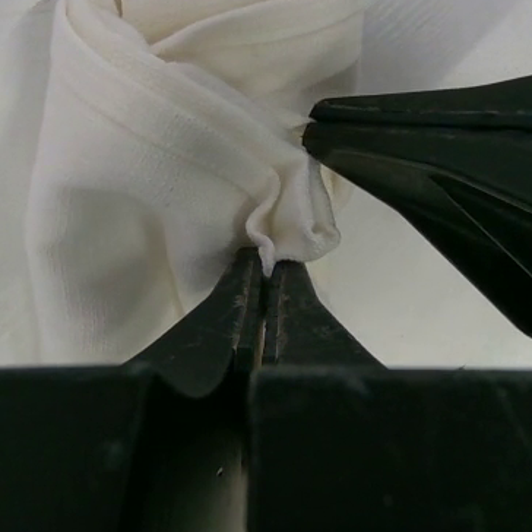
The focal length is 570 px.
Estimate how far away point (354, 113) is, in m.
0.132
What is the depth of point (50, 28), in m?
0.125
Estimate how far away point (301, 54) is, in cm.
13.4
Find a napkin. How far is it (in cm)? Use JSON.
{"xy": [174, 130], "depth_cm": 11.7}
